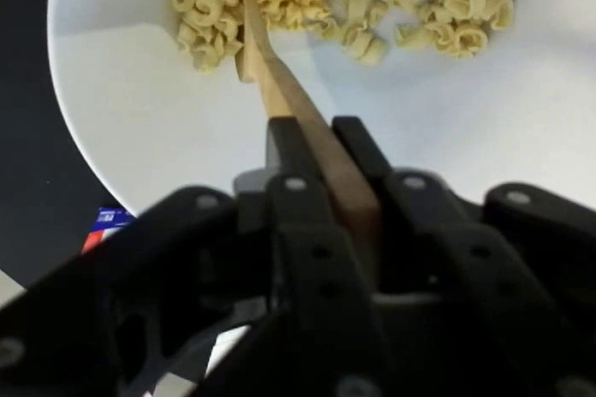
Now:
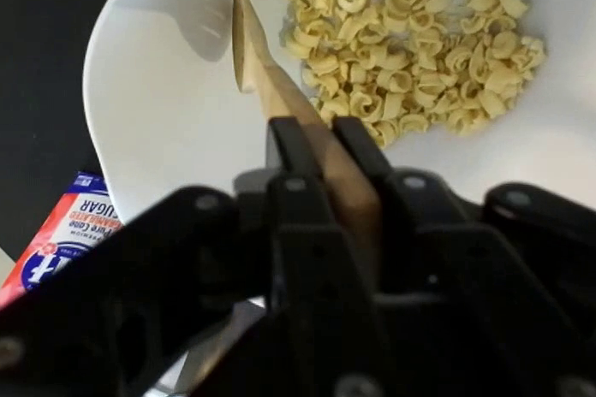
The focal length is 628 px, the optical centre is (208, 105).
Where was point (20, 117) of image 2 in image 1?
[29, 165]
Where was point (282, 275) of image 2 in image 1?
on the gripper
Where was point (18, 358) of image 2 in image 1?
on the gripper
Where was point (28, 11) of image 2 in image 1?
[13, 58]
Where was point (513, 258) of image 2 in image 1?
on the gripper
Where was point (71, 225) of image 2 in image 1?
hidden
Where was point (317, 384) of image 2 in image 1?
on the gripper
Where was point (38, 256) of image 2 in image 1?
hidden
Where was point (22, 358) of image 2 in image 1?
on the gripper
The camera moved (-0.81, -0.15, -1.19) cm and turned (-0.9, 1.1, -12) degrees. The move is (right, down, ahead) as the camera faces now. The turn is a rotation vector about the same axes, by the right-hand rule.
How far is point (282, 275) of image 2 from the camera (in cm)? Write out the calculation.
Same point in image 1: it moves with the camera, so can't triangulate
Estimated depth ≈ 9.5 cm
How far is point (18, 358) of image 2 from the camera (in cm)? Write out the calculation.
Same point in image 1: it moves with the camera, so can't triangulate
Estimated depth ≈ 8.3 cm
